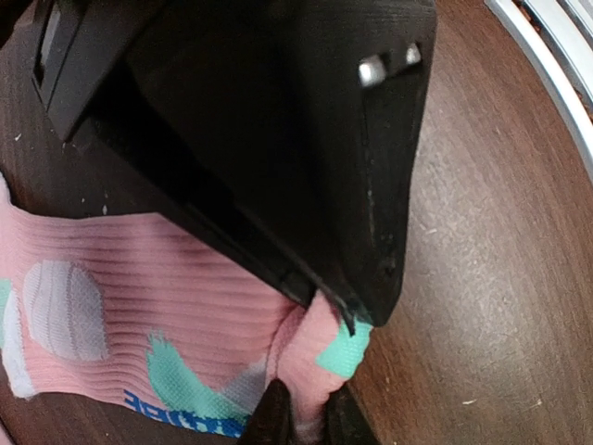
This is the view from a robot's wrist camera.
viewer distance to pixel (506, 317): 4 in
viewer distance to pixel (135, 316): 4 in
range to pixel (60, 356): 4 in
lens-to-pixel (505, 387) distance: 4 in
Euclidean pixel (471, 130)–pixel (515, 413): 4 in
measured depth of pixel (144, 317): 4 in
